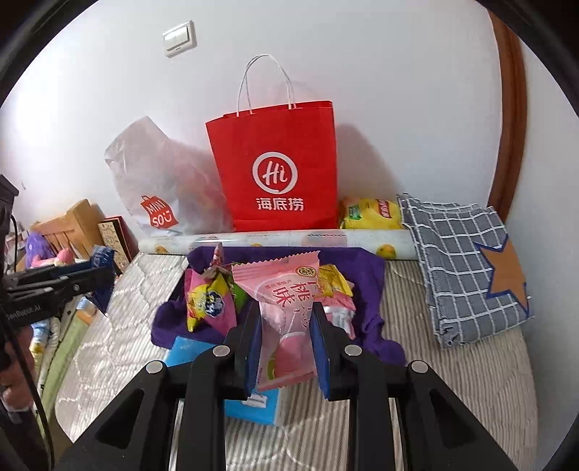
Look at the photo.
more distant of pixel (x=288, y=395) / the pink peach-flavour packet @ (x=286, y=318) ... pixel (x=288, y=395)
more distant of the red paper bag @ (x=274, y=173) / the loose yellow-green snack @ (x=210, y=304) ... the red paper bag
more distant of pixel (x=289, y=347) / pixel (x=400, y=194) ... pixel (x=400, y=194)
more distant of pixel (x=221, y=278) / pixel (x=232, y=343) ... pixel (x=221, y=278)
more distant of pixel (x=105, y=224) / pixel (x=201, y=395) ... pixel (x=105, y=224)
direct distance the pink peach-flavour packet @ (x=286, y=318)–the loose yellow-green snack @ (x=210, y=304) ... 237 millimetres
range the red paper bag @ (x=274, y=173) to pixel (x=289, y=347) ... 346 millimetres
